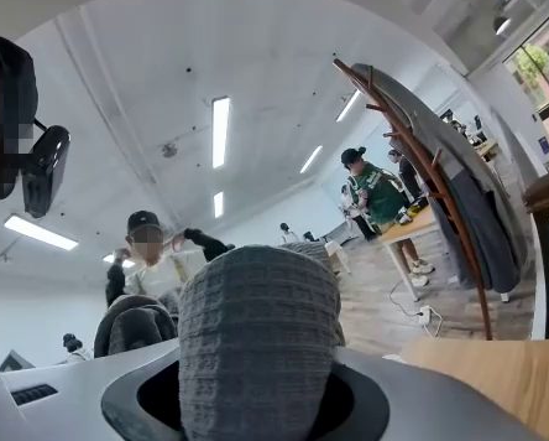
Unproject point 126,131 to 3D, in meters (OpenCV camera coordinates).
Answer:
(-1.743, -1.155, 1.793)

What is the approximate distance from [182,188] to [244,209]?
2.031 metres

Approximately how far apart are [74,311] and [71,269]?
3.006ft

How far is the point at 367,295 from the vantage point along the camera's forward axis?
2269 millimetres

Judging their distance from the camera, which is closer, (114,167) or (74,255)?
(114,167)

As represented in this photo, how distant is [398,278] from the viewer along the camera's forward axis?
2151 millimetres

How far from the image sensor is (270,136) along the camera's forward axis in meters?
4.200

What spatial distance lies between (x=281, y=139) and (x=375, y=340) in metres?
4.415

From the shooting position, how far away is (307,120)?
15.026 ft

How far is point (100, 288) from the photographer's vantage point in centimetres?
345.5

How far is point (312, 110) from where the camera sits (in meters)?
4.337

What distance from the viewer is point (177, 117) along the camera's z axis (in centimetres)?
230.1

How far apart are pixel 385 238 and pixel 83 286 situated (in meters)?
5.779

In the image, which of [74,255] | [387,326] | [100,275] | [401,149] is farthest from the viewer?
[100,275]

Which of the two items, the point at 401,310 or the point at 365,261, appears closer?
the point at 401,310

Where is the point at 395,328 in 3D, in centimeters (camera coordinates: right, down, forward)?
(110.8, 91.2, 139.0)

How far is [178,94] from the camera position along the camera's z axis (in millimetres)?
2050

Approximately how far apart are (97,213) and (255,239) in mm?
3581

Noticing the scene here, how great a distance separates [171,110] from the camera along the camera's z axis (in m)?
2.152

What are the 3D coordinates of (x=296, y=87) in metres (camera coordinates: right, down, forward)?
(0.485, -2.599, 3.377)

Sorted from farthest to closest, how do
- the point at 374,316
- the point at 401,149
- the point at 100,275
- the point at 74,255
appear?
1. the point at 100,275
2. the point at 74,255
3. the point at 374,316
4. the point at 401,149

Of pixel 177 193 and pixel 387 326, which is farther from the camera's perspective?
pixel 177 193

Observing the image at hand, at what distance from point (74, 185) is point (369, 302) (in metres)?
4.095
